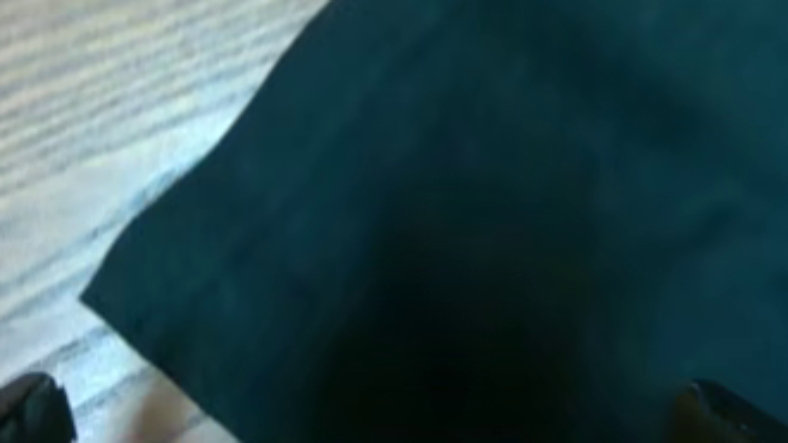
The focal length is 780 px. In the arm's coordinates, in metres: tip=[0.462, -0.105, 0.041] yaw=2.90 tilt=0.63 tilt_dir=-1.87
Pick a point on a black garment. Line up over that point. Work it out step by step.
Black garment: pixel (691, 127)
Where the gripper would land: (353, 377)
Error right in the picture ≈ 0.066 m
Error up in the picture ≈ 0.047 m
Picture right, in the arm's axes = (cos(yaw), sin(yaw)) = (cos(2.90), sin(2.90)) = (-0.971, 0.239)
Picture up, in the arm's axes = (-sin(yaw), cos(yaw)) = (-0.239, -0.971)
Move = error right · picture right + error up · picture up = 0.066 · (-0.971, 0.239) + 0.047 · (-0.239, -0.971) = (-0.075, -0.030) m
Target = tip + move = (0.462, -0.105) + (-0.075, -0.030) = (0.387, -0.135) m
Distance to move = √((-0.075)² + (-0.030)²) = 0.081 m
Lined up to begin with (within 0.02 m)? 0.081 ≥ 0.02, so no
